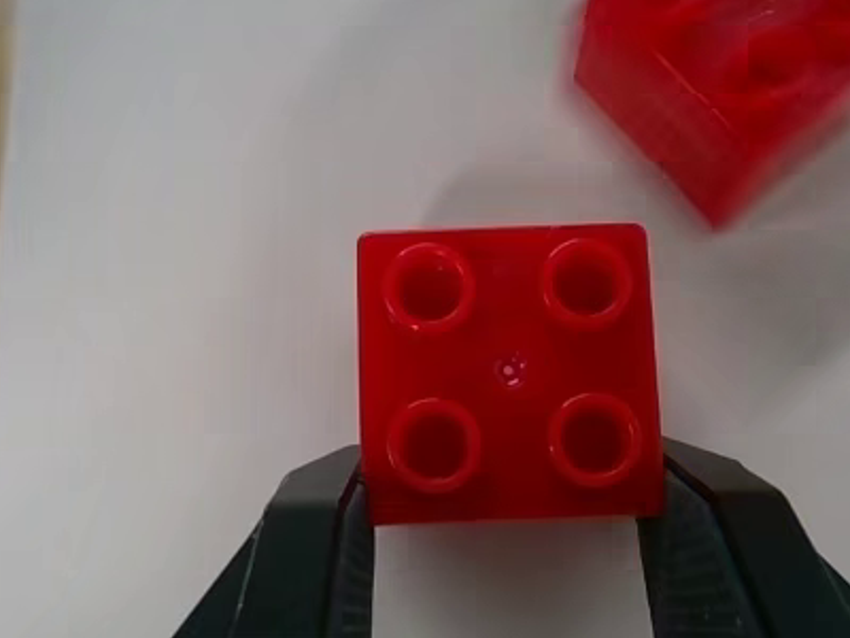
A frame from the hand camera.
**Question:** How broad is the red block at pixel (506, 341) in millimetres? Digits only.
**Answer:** 30

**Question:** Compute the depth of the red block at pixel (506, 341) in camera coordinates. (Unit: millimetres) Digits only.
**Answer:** 87

